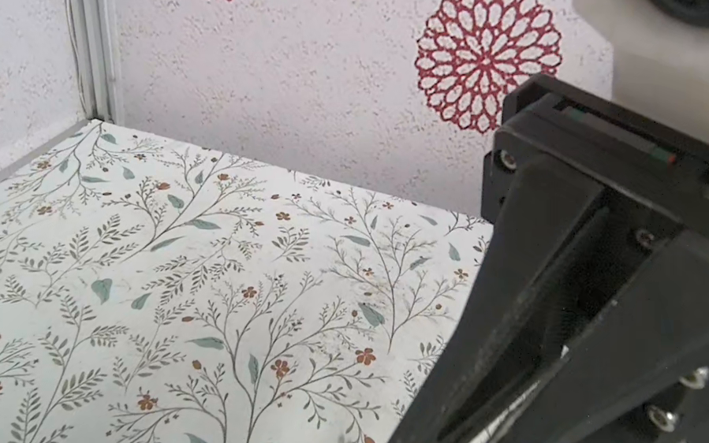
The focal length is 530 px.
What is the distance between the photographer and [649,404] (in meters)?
0.135

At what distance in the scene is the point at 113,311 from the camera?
0.464 metres

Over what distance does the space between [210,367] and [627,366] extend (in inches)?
14.93

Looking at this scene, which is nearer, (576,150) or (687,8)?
(687,8)

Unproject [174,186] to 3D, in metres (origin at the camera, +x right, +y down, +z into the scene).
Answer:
(-0.218, -0.039, 0.628)

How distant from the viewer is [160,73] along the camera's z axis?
2.454ft

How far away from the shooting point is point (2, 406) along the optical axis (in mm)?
380

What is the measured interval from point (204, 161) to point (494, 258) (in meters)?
0.602

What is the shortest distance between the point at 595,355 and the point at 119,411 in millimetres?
375

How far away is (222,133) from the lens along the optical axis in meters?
0.776

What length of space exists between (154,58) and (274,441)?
553 millimetres

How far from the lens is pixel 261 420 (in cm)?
40.4

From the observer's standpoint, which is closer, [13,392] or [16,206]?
[13,392]

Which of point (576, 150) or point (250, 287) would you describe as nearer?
point (576, 150)

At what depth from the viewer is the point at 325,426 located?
40.7 centimetres

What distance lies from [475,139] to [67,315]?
50.6cm

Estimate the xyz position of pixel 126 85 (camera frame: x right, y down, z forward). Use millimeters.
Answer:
(-339, -188, 769)

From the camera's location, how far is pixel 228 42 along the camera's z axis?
2.310 ft

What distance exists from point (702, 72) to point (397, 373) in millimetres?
402

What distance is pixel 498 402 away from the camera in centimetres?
14.0

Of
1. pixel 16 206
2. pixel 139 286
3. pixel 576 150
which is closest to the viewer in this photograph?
pixel 576 150

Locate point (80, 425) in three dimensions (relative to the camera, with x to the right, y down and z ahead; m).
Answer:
(-0.199, 0.137, 0.378)

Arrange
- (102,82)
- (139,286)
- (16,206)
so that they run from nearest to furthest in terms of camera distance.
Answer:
(139,286) < (16,206) < (102,82)
